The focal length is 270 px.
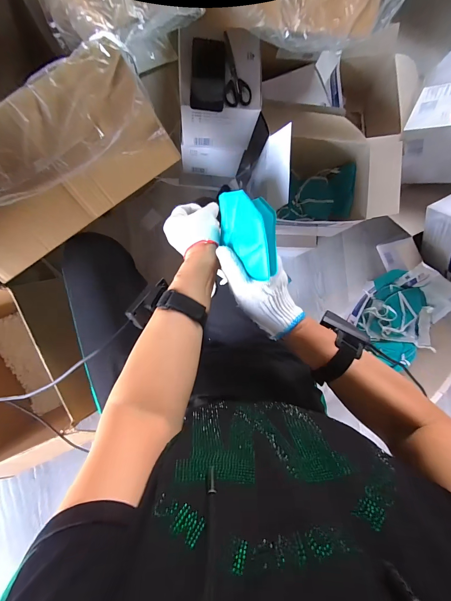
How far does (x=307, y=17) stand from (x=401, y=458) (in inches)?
31.65

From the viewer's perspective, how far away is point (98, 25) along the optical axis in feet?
1.37

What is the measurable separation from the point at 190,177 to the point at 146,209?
19.9 cm

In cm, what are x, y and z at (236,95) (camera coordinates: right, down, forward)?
(2.6, -48.8, 65.1)

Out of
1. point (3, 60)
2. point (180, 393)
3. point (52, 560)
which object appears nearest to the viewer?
point (52, 560)

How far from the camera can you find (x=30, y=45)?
2.138 ft

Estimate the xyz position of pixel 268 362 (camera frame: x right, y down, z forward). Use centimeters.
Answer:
(6.8, 9.9, 43.9)

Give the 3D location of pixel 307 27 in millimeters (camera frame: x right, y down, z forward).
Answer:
(172, -576, 576)

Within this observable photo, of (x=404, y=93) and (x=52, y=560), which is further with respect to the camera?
(x=404, y=93)

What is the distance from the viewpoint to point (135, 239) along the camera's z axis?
948 millimetres

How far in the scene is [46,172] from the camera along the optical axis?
0.44 metres

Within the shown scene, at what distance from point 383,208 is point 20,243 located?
0.79m

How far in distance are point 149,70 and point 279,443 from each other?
126.1 centimetres

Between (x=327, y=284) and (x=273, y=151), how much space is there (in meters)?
0.60

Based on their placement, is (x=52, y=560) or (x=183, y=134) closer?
(x=52, y=560)

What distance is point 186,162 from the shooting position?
0.92 m

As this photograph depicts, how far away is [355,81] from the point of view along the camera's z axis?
1.02m

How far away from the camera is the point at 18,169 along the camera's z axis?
42.6 cm

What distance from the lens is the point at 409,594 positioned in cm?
13.1

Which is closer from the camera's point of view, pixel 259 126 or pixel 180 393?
pixel 180 393

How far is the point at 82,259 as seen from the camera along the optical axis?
20.15 inches

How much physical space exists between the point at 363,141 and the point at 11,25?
33.77 inches

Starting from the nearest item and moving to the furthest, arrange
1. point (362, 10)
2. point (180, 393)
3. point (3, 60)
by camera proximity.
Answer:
1. point (180, 393)
2. point (362, 10)
3. point (3, 60)
